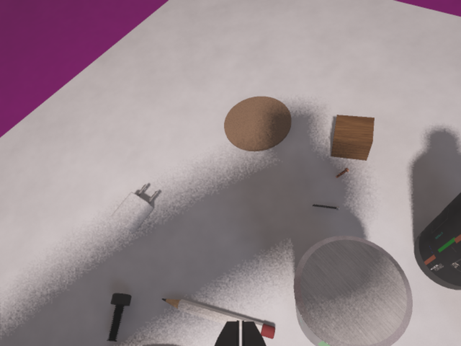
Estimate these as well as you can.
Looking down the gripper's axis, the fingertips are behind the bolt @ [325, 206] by 21.9 centimeters.
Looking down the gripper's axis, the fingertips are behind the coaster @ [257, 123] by 28.9 centimeters.
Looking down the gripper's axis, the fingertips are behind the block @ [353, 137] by 21.7 centimeters.
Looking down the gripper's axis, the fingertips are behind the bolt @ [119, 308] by 19.2 centimeters.
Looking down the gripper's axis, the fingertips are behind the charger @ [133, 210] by 23.5 centimeters.
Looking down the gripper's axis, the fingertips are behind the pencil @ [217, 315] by 17.8 centimeters.
